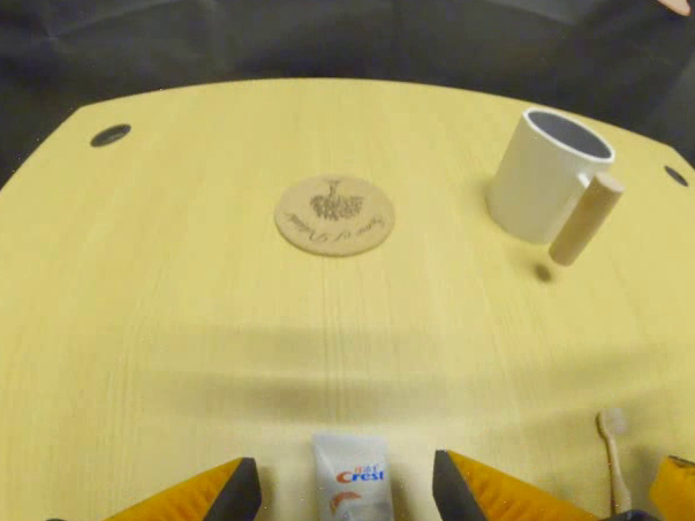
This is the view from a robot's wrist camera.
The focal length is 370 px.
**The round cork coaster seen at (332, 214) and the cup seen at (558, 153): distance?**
about 7.1 inches

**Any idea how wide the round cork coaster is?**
about 3.6 inches

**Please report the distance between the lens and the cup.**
about 8.3 inches

